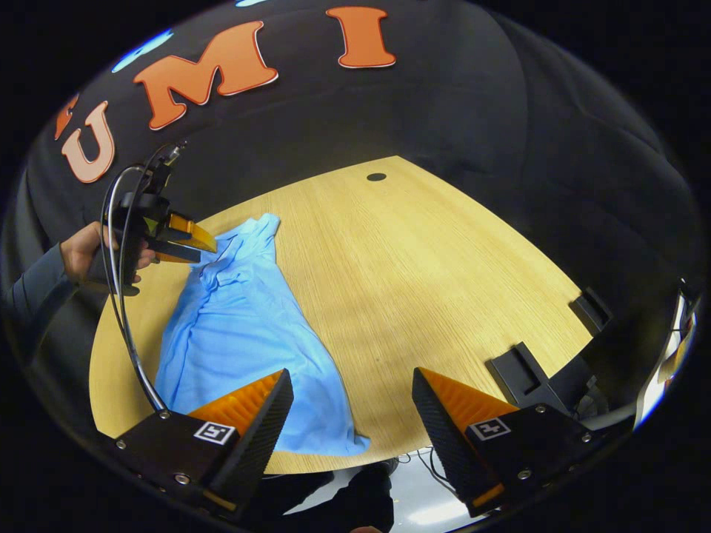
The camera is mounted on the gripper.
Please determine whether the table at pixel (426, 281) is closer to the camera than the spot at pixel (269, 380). Nope.
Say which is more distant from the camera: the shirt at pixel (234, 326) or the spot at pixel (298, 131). spot at pixel (298, 131)
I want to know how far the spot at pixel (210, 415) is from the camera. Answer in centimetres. 7.2
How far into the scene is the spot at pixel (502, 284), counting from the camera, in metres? 0.287
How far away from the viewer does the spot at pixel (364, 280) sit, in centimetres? 33.6
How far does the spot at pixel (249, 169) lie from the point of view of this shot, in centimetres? 55.2
